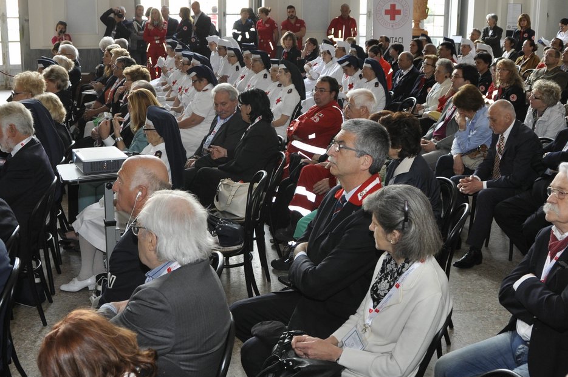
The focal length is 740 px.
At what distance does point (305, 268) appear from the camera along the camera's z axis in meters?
3.22

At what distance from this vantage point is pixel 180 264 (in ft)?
8.54

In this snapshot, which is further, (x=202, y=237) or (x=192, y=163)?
(x=192, y=163)

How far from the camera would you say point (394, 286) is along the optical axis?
2775mm

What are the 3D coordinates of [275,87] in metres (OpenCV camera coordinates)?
(-0.11, -1.32, 9.64)

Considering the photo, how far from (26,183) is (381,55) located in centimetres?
743

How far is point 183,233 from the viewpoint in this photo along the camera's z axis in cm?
260

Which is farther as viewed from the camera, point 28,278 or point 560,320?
point 28,278

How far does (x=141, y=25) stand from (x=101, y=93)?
568 centimetres

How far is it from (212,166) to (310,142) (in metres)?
1.22

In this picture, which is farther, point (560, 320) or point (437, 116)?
point (437, 116)

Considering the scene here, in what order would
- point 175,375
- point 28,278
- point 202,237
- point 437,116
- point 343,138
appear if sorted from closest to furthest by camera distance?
point 175,375 < point 202,237 < point 343,138 < point 28,278 < point 437,116

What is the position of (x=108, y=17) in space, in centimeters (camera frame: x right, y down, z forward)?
(-356, -347, 1505)

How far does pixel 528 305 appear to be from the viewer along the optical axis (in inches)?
114

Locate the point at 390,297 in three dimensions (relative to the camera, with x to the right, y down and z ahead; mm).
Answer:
(395, 403, 2745)

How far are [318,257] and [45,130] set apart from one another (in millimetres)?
3149

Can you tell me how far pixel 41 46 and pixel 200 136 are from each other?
9000mm

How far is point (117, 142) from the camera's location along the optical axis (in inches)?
251

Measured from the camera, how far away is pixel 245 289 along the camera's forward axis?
5.10 m

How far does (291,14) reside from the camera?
15539 millimetres

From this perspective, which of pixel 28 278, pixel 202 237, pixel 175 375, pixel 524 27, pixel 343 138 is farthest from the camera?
pixel 524 27

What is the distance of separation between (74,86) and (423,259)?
801 cm

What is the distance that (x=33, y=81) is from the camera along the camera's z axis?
256 inches
